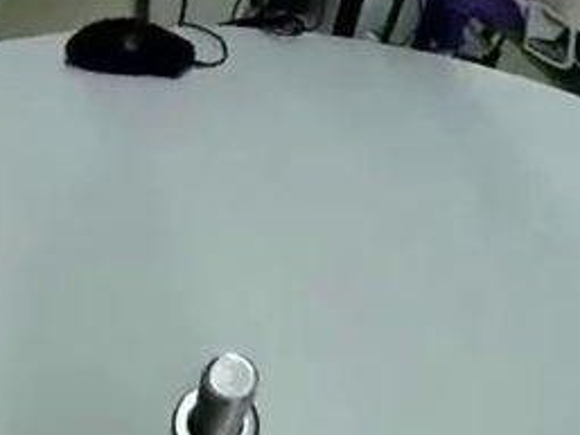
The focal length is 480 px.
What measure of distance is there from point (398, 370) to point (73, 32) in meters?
0.427

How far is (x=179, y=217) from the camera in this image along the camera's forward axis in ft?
0.909

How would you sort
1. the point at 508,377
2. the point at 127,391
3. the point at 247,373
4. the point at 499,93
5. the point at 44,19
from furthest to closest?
the point at 44,19, the point at 499,93, the point at 508,377, the point at 127,391, the point at 247,373

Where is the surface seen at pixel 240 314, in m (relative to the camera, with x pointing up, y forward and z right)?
(-0.050, 0.241, -0.025)

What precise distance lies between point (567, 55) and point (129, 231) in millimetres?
2354

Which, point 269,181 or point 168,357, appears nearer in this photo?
point 168,357

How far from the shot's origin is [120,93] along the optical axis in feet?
1.171

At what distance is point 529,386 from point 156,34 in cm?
38.7

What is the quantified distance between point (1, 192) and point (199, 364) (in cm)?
17.2

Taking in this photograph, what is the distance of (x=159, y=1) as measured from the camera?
2050 mm

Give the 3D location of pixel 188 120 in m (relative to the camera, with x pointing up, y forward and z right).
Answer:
(0.074, 0.346, -0.073)

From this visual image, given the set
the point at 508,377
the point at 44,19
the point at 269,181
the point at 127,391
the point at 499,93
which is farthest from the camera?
the point at 44,19

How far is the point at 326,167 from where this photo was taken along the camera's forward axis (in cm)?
33.9

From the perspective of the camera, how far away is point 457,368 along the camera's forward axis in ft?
0.820

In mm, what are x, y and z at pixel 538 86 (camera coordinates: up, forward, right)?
(204, 605, 358)

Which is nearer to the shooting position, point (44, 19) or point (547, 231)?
point (547, 231)

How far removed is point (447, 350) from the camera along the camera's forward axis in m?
0.257

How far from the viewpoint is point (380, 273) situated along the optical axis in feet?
0.926

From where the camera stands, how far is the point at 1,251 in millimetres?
234

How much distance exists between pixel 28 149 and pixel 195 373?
202 mm

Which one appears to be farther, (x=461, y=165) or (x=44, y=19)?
(x=44, y=19)

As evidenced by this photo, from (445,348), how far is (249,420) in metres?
0.129

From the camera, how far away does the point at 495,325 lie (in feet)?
0.913
